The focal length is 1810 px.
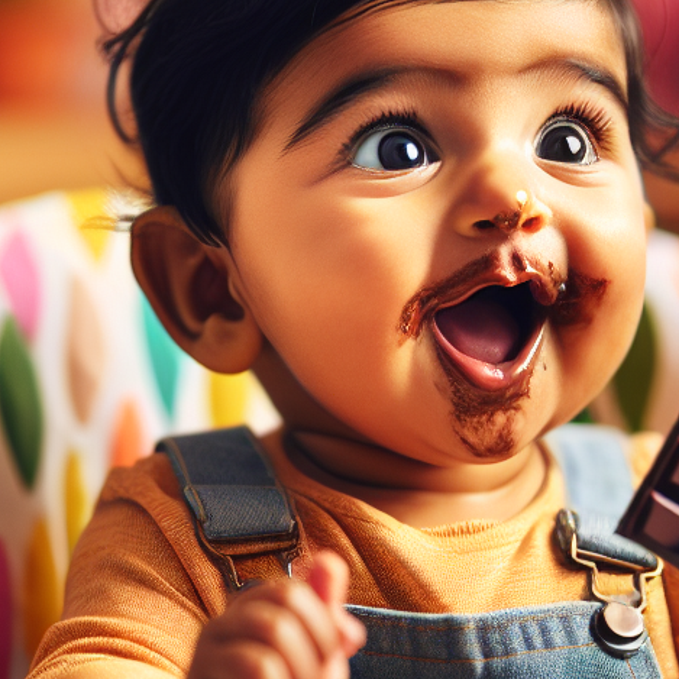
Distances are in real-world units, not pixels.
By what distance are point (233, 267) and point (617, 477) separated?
0.61 feet

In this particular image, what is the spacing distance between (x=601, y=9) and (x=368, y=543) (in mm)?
224

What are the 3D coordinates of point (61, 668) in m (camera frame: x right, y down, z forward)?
(-0.09, 0.11, 0.60)

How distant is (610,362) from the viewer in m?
0.67

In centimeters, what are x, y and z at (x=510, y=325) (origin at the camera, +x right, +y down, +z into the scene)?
(6, -1, 66)

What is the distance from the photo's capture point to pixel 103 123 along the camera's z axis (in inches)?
73.2

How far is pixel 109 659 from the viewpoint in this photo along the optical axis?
605 mm

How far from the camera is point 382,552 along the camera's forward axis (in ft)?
2.22

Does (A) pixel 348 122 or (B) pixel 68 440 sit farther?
(B) pixel 68 440

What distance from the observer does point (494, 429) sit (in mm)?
645

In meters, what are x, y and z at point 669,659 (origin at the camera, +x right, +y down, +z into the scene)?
(0.13, 0.13, 0.71)

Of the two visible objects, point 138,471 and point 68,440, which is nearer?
point 138,471

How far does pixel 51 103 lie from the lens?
2084 mm

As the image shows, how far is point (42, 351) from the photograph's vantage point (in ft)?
2.83

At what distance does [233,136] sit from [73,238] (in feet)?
0.78

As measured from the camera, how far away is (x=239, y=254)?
70 centimetres

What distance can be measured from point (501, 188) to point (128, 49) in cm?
24

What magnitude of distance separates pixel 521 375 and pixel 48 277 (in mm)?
323

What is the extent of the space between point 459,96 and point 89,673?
0.78 feet

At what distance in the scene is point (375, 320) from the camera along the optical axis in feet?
2.08

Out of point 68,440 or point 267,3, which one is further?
point 68,440
